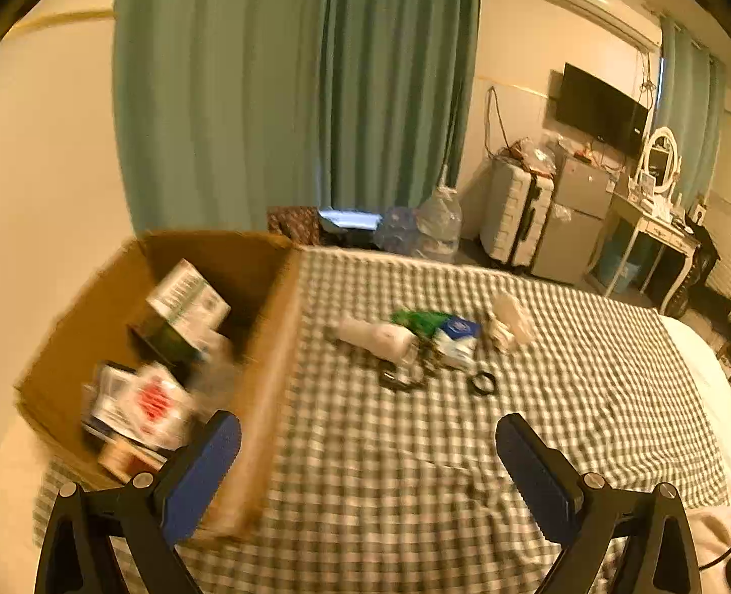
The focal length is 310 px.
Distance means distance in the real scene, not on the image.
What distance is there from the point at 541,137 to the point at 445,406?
6.353ft

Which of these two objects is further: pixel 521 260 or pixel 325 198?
pixel 325 198

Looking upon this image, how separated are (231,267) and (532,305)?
0.45 metres

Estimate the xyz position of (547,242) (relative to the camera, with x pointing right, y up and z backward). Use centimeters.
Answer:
(103.4, 33.4, -153.2)

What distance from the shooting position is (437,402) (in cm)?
32.2

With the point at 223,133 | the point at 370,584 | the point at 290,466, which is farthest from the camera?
the point at 223,133

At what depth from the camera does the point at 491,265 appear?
1728mm

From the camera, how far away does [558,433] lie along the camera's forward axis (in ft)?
0.94

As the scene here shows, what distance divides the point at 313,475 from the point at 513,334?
30.9 cm

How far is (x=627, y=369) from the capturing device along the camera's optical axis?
35.6 cm

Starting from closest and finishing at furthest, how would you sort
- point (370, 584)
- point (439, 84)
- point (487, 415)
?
point (370, 584) → point (487, 415) → point (439, 84)

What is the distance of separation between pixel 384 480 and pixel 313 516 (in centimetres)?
7.5

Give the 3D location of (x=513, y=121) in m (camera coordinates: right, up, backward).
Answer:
(0.886, 1.093, -1.517)

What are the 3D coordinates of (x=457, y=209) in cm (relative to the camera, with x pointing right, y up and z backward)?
(45.3, 44.1, -146.0)

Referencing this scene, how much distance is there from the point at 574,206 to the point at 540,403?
156.4 cm

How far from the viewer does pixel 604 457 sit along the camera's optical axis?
25.0 centimetres

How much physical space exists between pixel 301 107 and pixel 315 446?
169.8cm

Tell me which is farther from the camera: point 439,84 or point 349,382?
point 439,84

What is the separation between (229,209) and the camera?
971mm

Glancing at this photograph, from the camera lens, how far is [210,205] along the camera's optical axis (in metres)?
0.86

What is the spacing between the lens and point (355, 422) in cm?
29.7

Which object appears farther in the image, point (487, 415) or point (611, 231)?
point (611, 231)

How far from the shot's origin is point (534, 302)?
1.543ft
